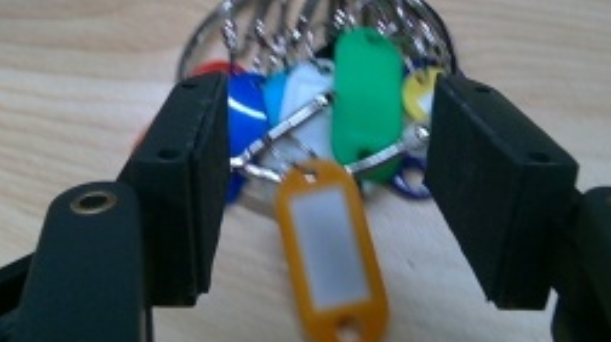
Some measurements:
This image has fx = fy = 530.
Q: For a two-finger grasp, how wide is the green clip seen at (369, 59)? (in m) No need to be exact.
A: Close to 0.02m.
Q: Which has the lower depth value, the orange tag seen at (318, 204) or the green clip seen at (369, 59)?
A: The orange tag sits closer.
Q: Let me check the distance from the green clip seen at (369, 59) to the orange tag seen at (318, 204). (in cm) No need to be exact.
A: Around 5cm, point to point.
